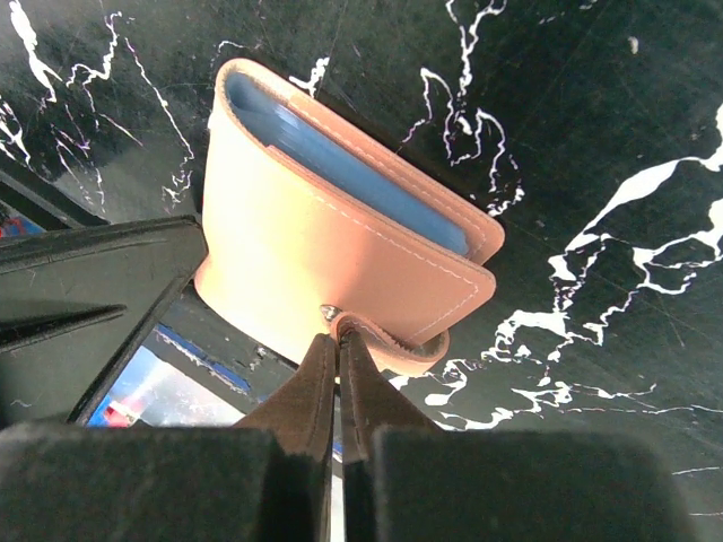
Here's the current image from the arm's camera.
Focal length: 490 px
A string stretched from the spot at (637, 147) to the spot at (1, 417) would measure 6.6 in.
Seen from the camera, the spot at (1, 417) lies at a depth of 5.3 in.
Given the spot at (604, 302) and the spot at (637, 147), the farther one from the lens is the spot at (604, 302).
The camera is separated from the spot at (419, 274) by 4.7 in.
